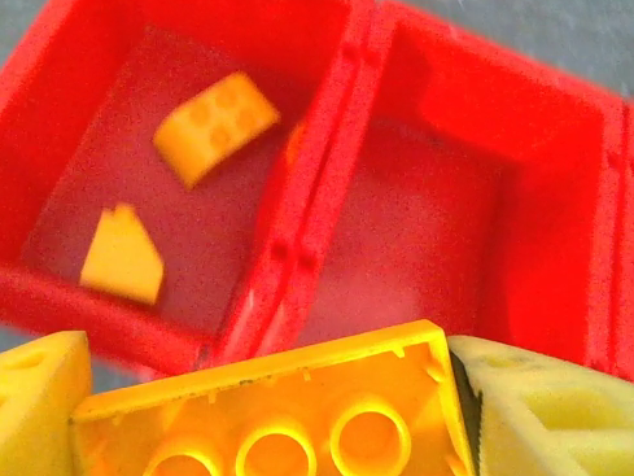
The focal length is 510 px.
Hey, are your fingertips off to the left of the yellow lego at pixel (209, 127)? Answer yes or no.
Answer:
no
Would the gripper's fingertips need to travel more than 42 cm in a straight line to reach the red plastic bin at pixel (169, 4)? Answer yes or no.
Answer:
no
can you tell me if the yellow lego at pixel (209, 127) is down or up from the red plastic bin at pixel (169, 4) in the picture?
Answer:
down
